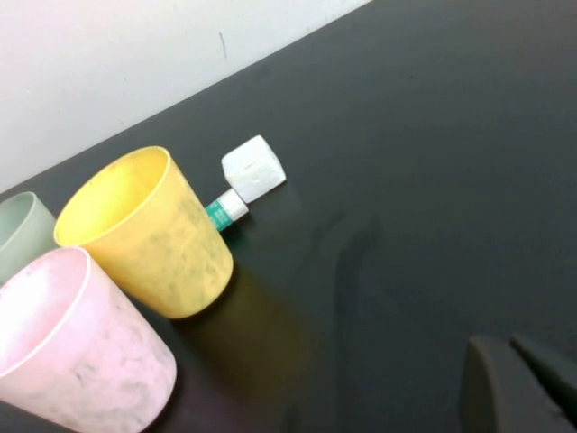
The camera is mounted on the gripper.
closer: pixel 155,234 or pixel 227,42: Pixel 155,234
